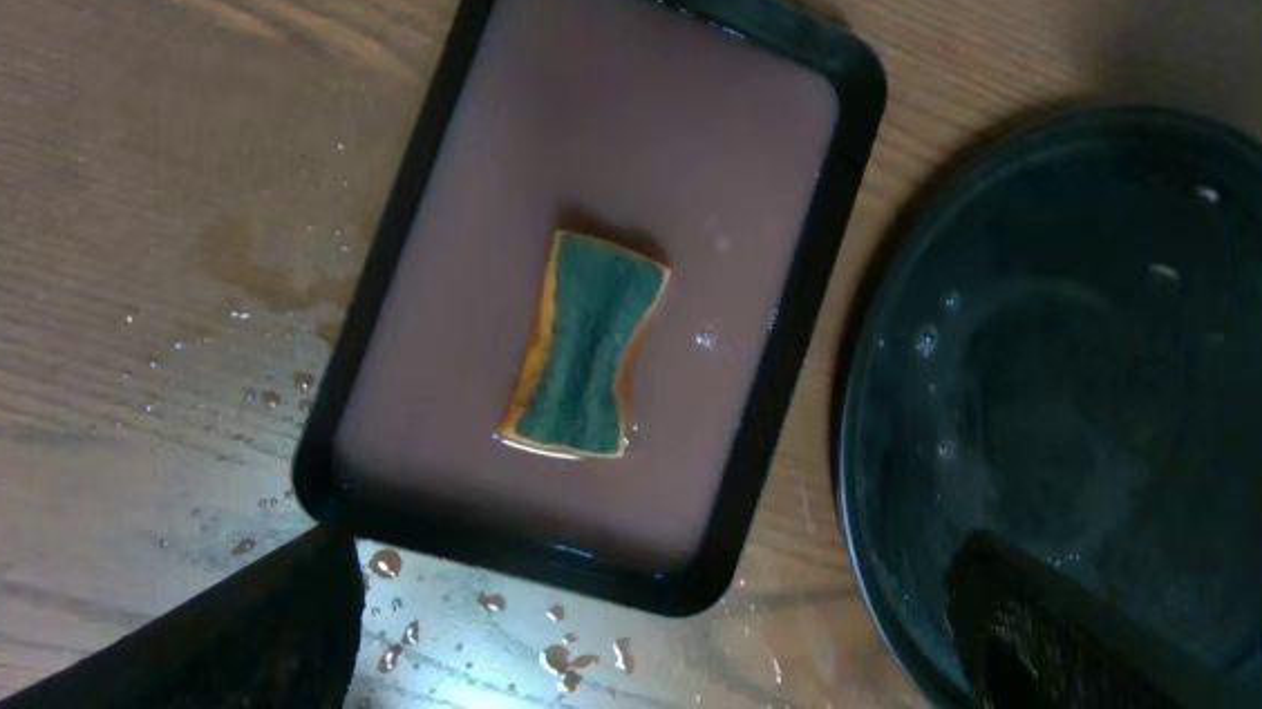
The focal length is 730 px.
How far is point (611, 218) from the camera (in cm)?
33.8
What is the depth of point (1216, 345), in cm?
41.2
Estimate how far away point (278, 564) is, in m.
0.078
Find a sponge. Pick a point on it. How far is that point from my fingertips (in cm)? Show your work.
Where the fingertips would meet: pixel (649, 564), depth ≈ 9.5 cm
Sponge: pixel (603, 285), depth ≈ 32.2 cm
Ahead = object depth - fingertip depth = 32.2 - 9.5 = 22.7 cm
Right of the fingertips ≈ -2.3 cm
Down from the fingertips ≈ -4.4 cm
Straight-line distance = sqrt(ahead^2 + right^2 + down^2) = sqrt(22.7^2 + (-2.3)^2 + (-4.4)^2) = 23.2 cm
